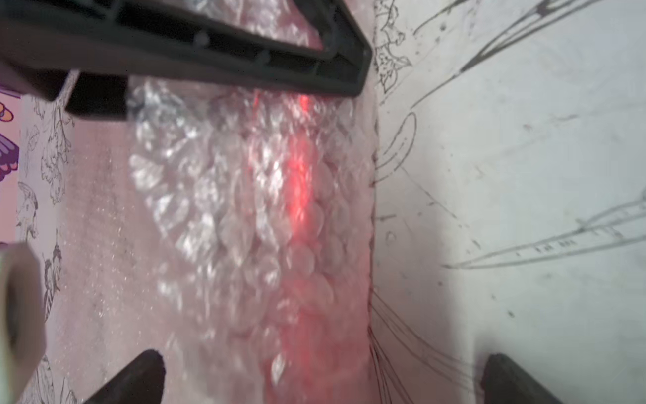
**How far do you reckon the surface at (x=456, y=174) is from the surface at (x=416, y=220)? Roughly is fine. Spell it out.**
two centimetres

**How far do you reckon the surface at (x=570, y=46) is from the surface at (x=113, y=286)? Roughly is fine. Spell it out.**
thirty centimetres

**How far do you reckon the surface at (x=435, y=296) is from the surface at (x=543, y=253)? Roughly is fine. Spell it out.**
four centimetres

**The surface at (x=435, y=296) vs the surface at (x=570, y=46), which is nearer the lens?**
the surface at (x=570, y=46)

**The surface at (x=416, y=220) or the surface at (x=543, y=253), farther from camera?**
the surface at (x=416, y=220)

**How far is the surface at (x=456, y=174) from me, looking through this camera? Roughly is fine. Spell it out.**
eleven centimetres

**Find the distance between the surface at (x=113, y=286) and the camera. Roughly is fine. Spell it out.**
twenty-six centimetres

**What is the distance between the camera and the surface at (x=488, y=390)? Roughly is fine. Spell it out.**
nine centimetres

